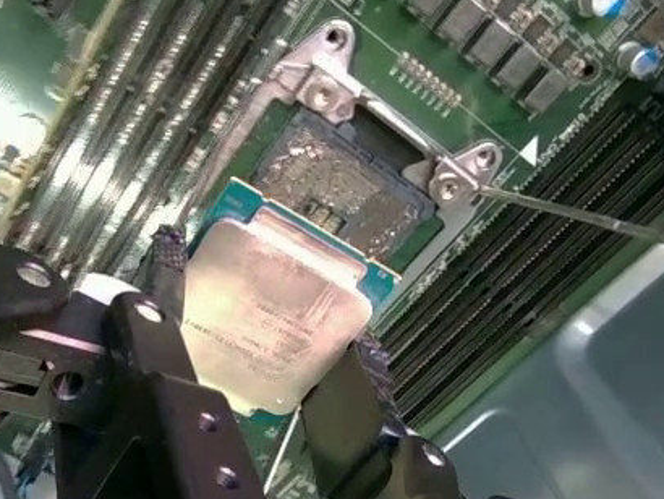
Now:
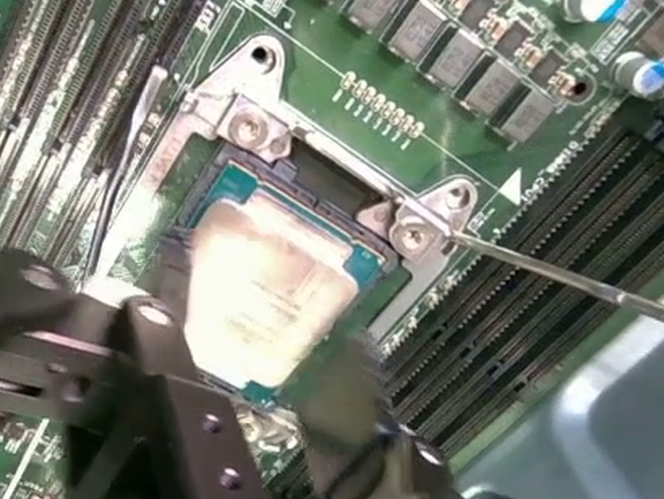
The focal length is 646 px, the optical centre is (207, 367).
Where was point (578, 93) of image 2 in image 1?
[587, 74]
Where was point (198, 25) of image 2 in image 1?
[286, 10]
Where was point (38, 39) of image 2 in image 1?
[158, 17]
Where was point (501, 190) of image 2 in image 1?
[521, 153]
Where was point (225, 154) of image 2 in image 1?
[300, 116]
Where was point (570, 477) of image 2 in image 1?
[570, 396]
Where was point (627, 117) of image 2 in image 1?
[625, 94]
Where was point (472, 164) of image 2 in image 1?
[498, 130]
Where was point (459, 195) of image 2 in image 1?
[486, 156]
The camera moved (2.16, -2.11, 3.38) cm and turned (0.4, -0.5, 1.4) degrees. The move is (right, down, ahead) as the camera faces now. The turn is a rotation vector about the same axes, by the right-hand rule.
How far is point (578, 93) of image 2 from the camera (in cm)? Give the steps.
In image 1: (587, 74)
Lens distortion: small
Without the rotation = (587, 74) rotated by (-0.4, 0.5, -1.4) degrees = (586, 69)
Disparity in y = 69 - 93 = -24 px
Pixels from centre = 69 - 367 = -298 px
Depth = (focal length × move down - pixels from centre × move ahead) / disparity = (646 × (-2.11) - (-298) × 3.38) / (-24) = (-1363.06 - (-1007.24)) / (-24) = -355.82 / (-24) = 14.8 cm
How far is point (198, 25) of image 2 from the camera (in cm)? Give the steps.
In image 1: (286, 10)
Lens distortion: small
Without the rotation = (286, 10) rotated by (-0.4, 0.5, -1.4) degrees = (283, 14)
Disparity in x = 283 - 198 = 85 px
Pixels from centre = 283 - 207 = 76 px
Depth = (focal length × move right - pixels from centre × move ahead) / disparity = (646 × 2.16 - 76 × 3.38) / 85 = (1395.36 - 256.88) / 85 = 1138.48 / 85 = 13.4 cm
